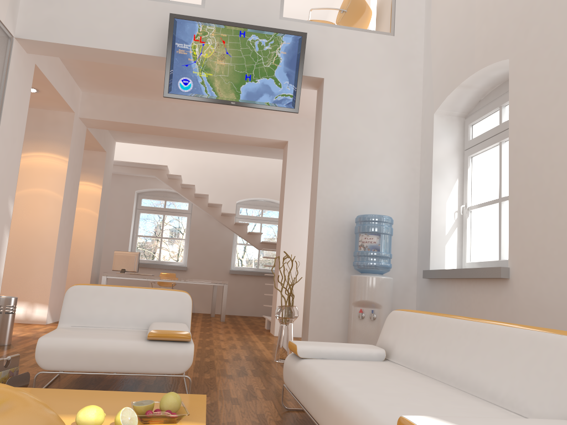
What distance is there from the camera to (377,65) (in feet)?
17.8

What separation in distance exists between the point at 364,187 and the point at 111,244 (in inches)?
292

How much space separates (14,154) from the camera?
202 inches

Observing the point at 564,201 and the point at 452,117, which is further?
the point at 452,117

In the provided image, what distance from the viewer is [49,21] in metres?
4.94

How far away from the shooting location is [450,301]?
439cm

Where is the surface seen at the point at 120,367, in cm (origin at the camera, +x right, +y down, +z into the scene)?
(-97, 93, 294)

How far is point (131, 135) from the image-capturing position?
9.44 metres

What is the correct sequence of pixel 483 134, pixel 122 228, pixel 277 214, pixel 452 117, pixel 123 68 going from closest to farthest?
pixel 483 134 < pixel 452 117 < pixel 123 68 < pixel 122 228 < pixel 277 214

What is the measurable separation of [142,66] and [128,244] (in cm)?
637

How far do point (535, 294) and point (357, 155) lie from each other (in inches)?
96.6

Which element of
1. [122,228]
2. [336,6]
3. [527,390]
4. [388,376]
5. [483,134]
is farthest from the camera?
[122,228]

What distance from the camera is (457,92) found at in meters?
4.73

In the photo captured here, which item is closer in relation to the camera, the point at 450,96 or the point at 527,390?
the point at 527,390

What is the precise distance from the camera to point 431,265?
16.0ft

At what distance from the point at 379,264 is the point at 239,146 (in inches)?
223

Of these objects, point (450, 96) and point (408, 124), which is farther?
point (408, 124)

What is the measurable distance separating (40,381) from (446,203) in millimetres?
3893

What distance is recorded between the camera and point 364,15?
5495mm

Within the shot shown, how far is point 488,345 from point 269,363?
2968 mm

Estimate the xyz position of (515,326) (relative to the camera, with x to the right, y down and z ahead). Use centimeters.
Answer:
(93, 46, 198)

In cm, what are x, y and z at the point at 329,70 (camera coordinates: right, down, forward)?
(50, -154, 532)

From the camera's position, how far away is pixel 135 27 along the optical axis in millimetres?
5063
